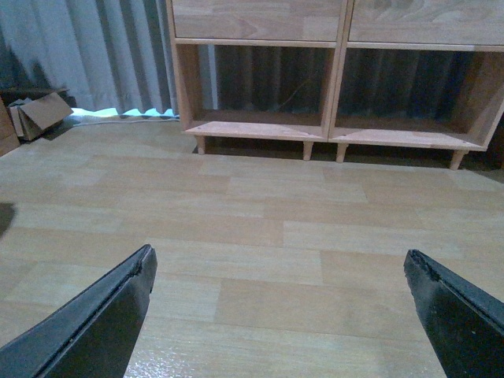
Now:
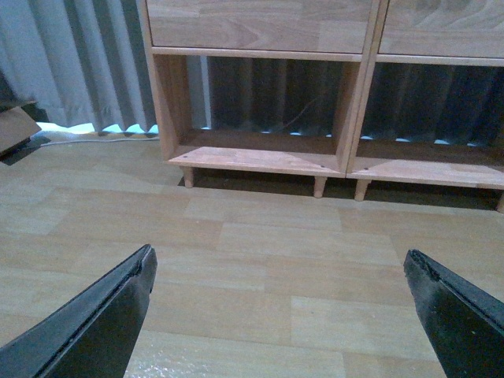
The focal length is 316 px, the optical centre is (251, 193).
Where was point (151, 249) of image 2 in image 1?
on the gripper
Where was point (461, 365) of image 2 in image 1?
on the gripper
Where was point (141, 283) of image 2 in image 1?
on the gripper
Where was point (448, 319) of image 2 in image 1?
on the gripper
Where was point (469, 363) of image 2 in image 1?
on the gripper
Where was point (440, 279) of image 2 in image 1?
on the gripper
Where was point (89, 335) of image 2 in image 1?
on the gripper
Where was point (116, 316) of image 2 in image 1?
on the gripper
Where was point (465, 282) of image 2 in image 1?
on the gripper
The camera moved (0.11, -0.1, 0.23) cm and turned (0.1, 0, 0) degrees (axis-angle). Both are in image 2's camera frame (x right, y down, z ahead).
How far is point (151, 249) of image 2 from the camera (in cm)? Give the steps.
Match in image 1: it moves with the camera, so can't triangulate
Depth by eye ≈ 9.7 cm
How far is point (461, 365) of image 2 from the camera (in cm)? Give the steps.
Match in image 1: it moves with the camera, so can't triangulate
Depth by eye ≈ 7.8 cm
